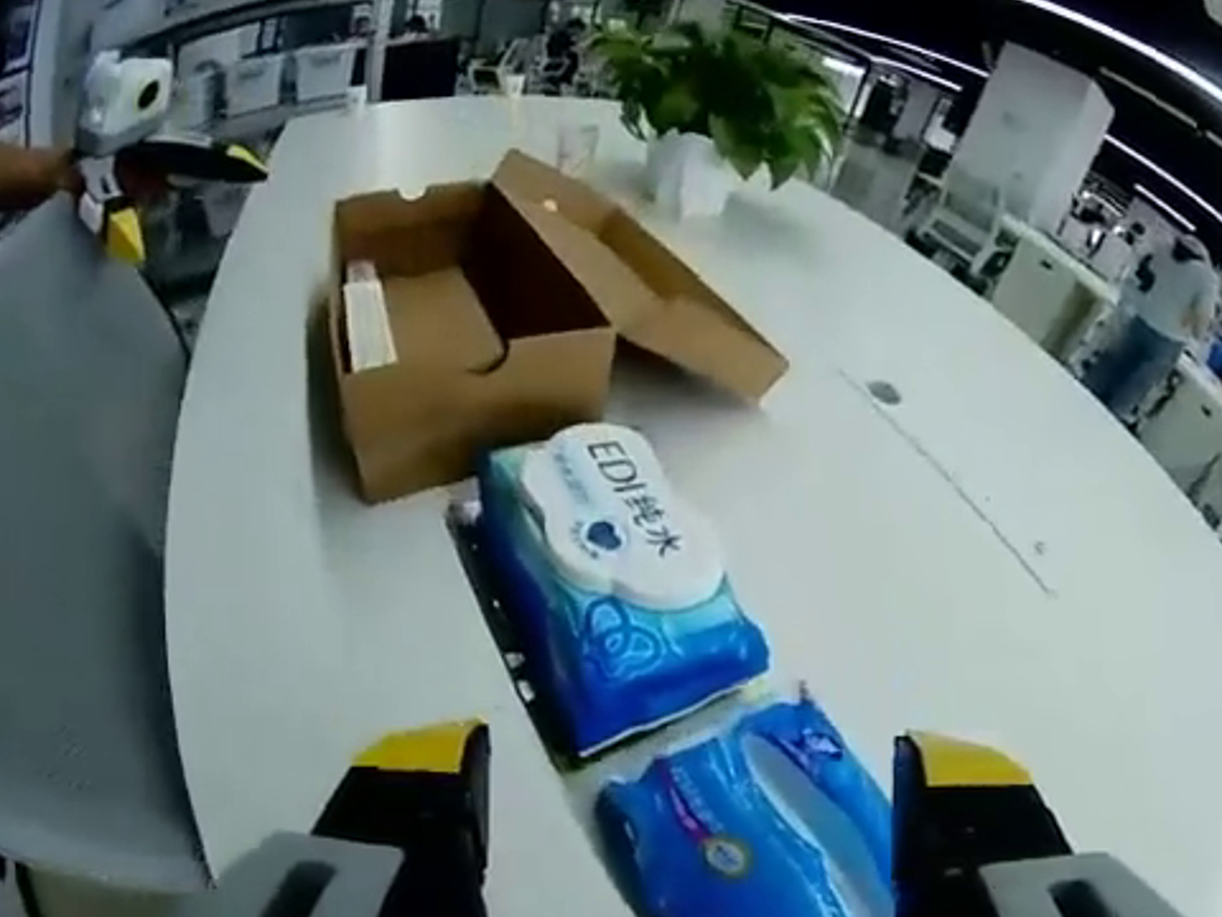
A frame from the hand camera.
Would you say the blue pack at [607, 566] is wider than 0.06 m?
Yep.
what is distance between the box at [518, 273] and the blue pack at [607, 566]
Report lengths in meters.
About 0.285 m.
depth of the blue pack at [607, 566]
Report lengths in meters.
About 0.203 m.
